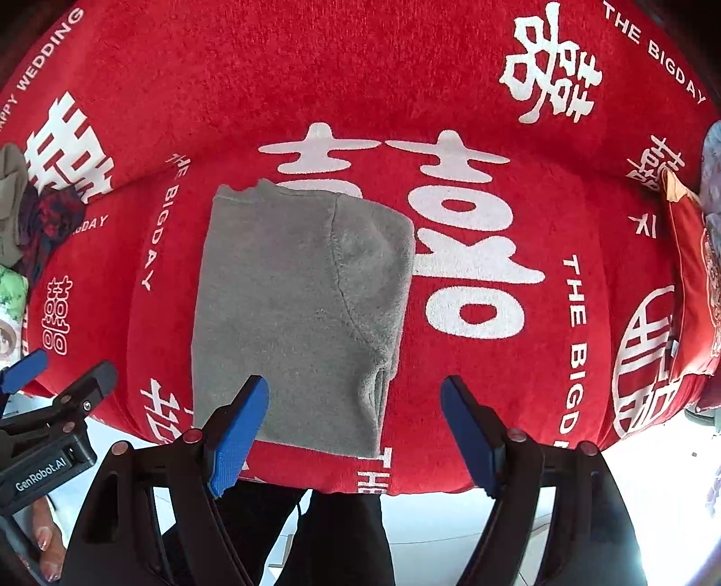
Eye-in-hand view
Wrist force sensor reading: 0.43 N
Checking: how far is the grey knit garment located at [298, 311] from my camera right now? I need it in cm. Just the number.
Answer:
26.1
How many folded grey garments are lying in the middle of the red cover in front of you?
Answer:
Just one.
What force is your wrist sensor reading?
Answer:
My wrist force sensor is reading 0.43 N.
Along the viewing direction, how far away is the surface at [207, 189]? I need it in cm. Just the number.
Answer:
35.9
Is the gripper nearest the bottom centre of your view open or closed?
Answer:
It is open.
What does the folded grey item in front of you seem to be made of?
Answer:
It seems to be made of a soft knitted fabric.
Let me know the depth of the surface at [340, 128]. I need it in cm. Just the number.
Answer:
34.7
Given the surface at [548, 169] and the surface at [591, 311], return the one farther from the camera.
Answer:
surface at [548, 169]
